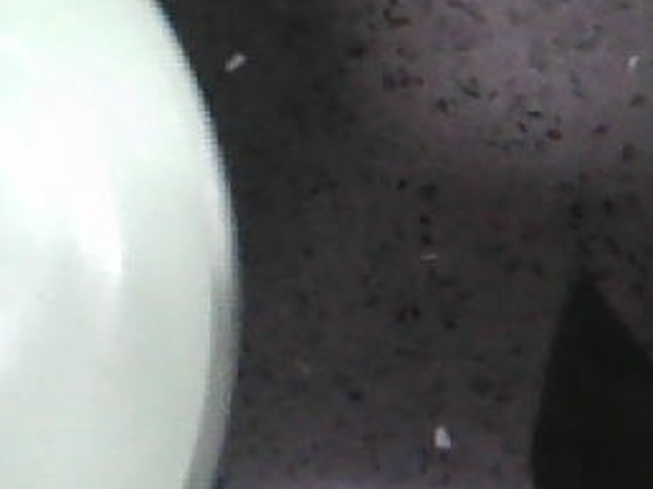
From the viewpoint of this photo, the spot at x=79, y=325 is 203 millimetres away.
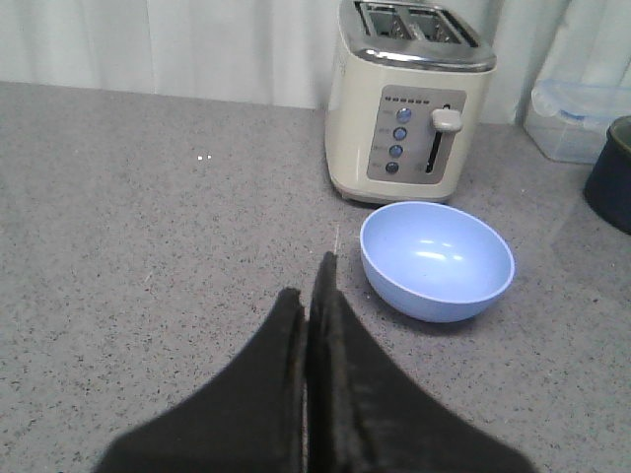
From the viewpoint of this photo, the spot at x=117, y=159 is 595 millimetres away.
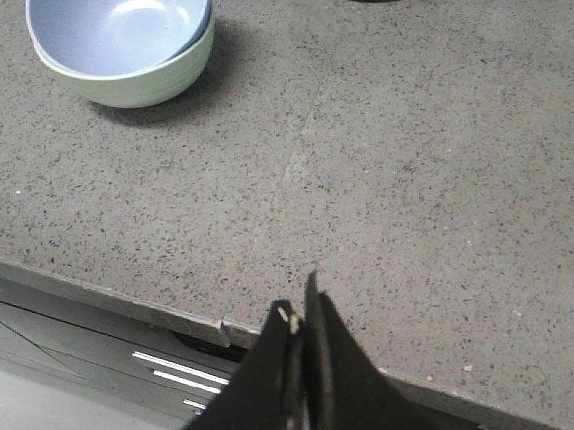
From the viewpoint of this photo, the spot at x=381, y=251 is 305 millimetres away.
